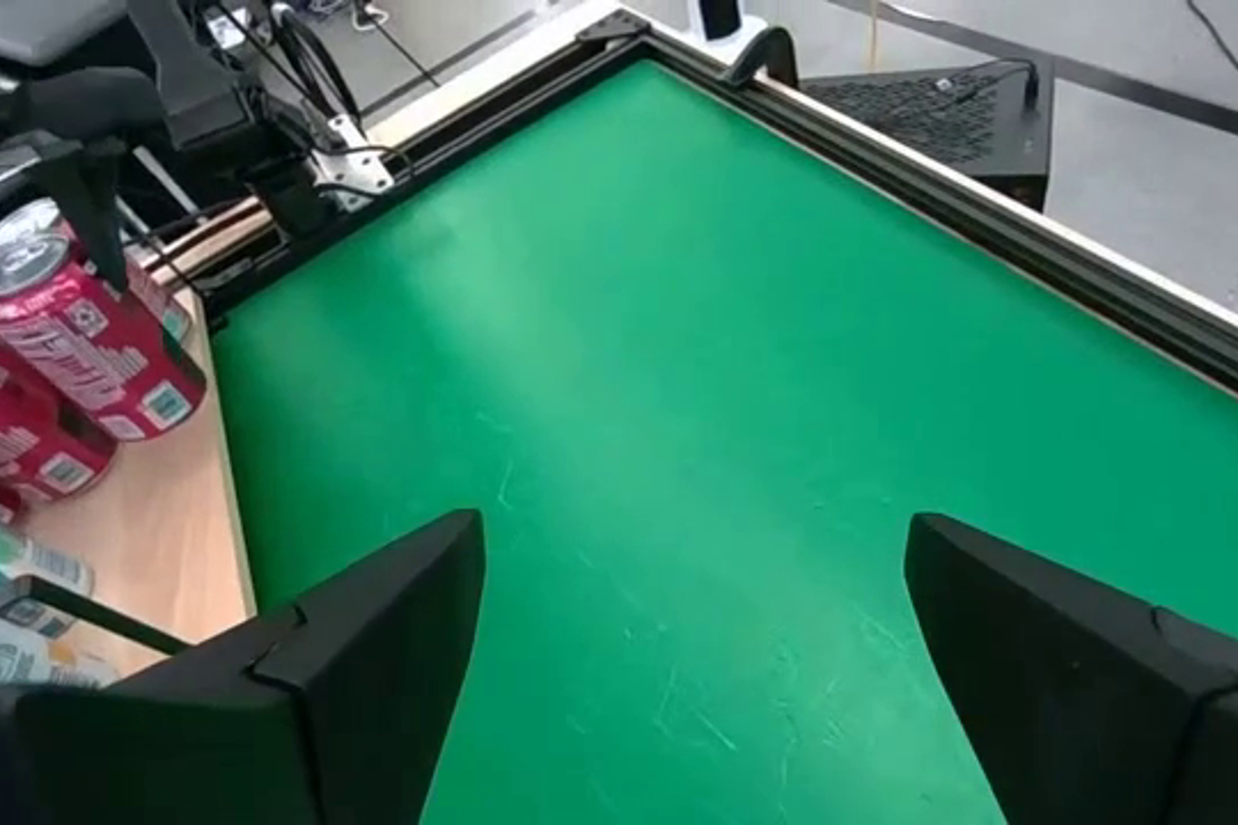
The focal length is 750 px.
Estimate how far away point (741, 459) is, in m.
0.429
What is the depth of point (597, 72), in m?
0.728
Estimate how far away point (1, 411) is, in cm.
43.8
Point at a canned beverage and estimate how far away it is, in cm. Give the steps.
Position in the image: (79, 328)
Opposite edges: (48, 376), (120, 296)
Apparent size = sqrt((120 - 48)^2 + (376 - 296)^2) = 108 px
True size ≈ 6.5 cm
Distance from the camera = focal length * true size / apparent size = 750 * 6.5 / 108 = 45.1 cm
